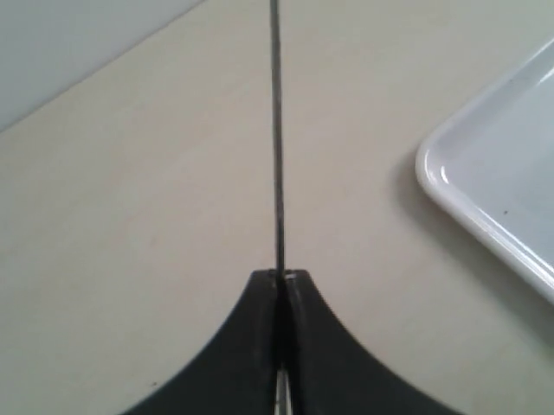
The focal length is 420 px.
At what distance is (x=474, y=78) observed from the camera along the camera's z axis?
29.3 cm

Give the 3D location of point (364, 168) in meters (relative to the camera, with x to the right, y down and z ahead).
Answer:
(0.057, -0.013, 0.272)

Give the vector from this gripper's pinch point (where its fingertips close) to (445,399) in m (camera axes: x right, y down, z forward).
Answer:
(0.080, 0.069, 0.087)

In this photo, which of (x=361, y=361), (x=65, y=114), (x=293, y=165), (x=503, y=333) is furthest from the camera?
(x=65, y=114)

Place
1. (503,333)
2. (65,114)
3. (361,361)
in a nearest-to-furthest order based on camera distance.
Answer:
(361,361) < (503,333) < (65,114)

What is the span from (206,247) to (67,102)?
0.175 meters

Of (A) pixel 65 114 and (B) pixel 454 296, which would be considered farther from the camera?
(A) pixel 65 114

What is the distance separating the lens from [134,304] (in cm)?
25.1

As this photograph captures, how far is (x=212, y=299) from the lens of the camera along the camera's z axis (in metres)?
0.246

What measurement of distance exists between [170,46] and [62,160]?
0.407 ft

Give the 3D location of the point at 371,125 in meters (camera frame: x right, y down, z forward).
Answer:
(0.065, -0.042, 0.287)

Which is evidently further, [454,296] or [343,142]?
[343,142]

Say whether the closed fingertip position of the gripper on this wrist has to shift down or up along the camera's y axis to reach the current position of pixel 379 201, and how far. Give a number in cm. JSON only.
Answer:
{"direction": "up", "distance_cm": 2.4}

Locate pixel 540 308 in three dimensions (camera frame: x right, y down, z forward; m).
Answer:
(0.135, 0.061, 0.220)

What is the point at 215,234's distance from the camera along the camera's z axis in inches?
10.44

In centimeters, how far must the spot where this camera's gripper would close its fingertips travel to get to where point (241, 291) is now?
13.1

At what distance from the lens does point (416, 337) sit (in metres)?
0.221

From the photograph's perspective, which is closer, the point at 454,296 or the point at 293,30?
the point at 454,296

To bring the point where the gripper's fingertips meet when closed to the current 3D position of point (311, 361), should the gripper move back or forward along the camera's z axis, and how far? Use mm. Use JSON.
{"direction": "back", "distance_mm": 46}

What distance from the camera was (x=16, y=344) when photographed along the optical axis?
25.0cm

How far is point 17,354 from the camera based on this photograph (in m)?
0.247

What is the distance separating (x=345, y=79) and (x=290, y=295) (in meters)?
0.238

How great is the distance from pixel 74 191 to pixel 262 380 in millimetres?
268

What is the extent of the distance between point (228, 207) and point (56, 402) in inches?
5.59

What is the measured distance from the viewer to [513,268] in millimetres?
223

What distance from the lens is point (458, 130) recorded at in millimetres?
270

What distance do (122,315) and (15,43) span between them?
199 mm
